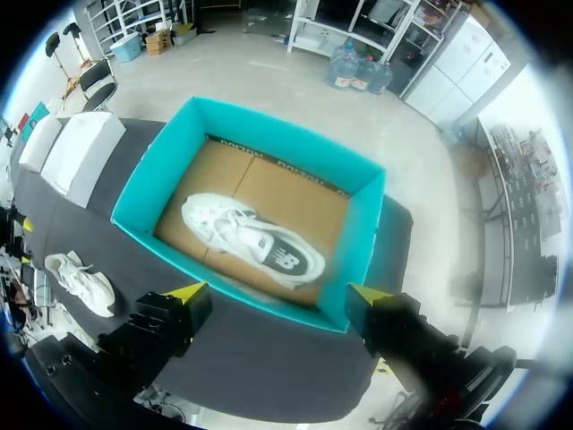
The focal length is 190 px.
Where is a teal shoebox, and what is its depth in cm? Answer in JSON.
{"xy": [319, 157], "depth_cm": 35.2}
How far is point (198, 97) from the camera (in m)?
0.30
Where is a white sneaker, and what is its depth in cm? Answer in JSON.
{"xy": [224, 223], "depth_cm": 30.9}
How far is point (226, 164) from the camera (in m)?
0.42
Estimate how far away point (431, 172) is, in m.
1.52
